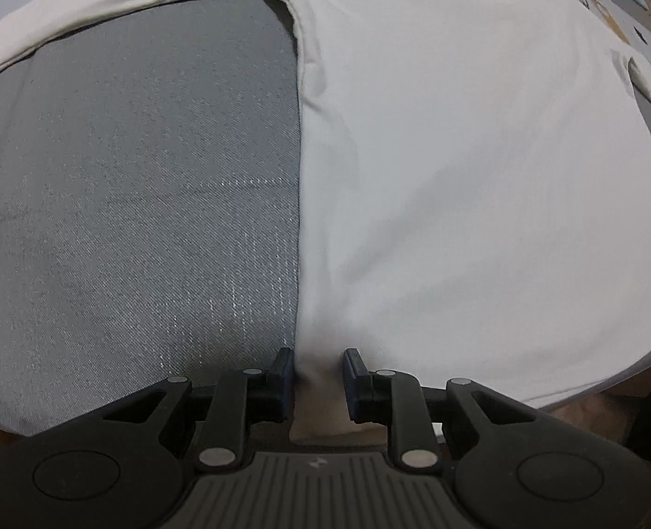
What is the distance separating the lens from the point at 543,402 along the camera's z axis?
0.173 meters

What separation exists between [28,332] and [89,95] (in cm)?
16.4

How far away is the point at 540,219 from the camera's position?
0.657 ft

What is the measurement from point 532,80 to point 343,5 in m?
0.177

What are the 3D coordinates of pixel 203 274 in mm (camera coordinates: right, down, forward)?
(-62, 5, 167)

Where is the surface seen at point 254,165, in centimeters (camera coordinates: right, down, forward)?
(-3.9, -5.5, 18.3)

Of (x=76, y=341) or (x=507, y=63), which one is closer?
(x=76, y=341)

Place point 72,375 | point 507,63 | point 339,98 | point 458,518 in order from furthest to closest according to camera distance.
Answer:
point 507,63 → point 339,98 → point 72,375 → point 458,518

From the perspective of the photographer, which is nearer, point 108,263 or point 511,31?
point 108,263

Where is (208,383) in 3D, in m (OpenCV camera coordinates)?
(-0.058, 0.058, 0.156)

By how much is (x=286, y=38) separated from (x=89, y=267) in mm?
199

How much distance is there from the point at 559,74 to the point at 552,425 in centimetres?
33.7

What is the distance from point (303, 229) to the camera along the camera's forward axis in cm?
17.7

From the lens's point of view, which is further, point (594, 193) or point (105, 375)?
point (594, 193)

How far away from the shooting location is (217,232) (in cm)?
17.2

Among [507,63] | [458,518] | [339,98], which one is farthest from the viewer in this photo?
[507,63]

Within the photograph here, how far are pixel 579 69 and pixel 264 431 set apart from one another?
0.433 m

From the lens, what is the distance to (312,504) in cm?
4.8

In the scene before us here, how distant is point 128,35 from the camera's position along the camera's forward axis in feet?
0.631

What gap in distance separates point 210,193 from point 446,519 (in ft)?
0.578

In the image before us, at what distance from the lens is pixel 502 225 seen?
193mm

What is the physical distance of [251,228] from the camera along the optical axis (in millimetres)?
175

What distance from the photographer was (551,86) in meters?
0.237
